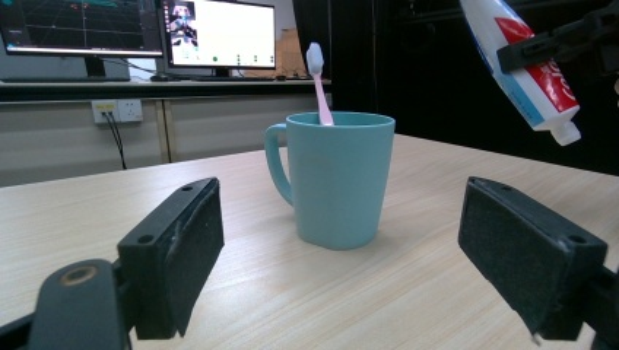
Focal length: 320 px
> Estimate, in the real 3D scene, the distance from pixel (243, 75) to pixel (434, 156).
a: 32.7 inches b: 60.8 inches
b
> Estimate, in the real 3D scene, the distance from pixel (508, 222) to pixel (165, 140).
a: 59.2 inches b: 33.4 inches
a
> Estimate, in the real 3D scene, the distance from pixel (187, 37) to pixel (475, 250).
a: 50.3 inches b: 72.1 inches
b
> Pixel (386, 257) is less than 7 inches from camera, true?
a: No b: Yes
a
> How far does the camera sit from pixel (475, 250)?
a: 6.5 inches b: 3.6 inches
b
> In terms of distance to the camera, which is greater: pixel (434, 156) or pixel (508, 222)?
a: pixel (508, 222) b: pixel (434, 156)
b
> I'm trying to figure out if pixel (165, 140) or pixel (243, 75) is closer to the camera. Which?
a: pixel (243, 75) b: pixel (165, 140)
b
